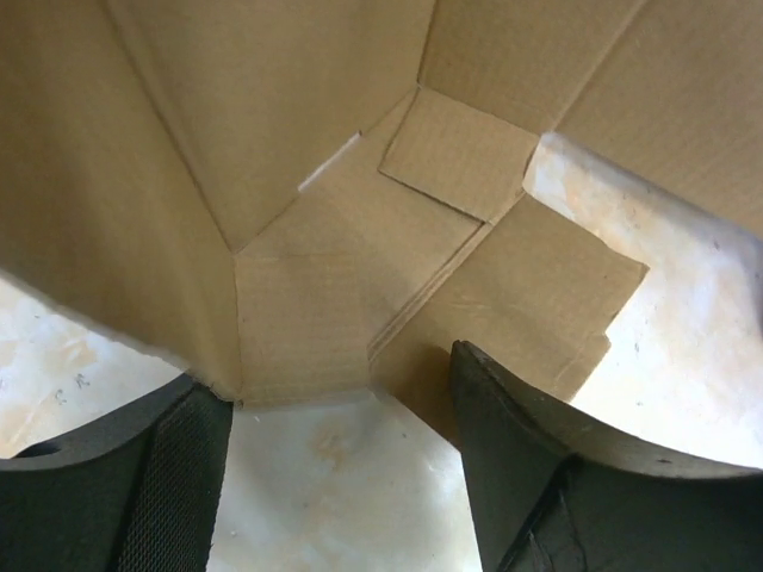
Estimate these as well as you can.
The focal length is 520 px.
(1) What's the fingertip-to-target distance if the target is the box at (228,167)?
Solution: about 0.061 m
